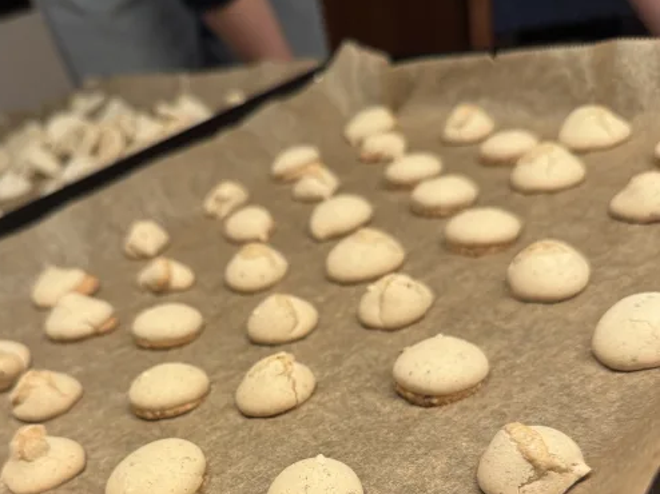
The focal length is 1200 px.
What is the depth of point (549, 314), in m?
0.479
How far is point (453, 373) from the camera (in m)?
0.442
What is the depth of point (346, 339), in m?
0.507
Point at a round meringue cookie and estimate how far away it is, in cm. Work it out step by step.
Position in the image: (529, 466)
Edge pixels: (477, 474), (584, 458)
Apparent size = sqrt((584 - 477)**2 + (474 - 458)**2) = 108 px
Physical size ~ 3.5 cm
Distance = focal length * physical size / apparent size = 1200 * 3.5 / 108 = 38.9 cm
